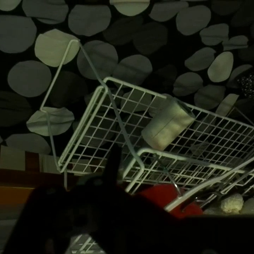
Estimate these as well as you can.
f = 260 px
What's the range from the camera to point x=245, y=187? around 46.6 centimetres
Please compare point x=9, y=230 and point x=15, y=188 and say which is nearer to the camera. point x=15, y=188
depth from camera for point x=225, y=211 around 45.0 centimetres
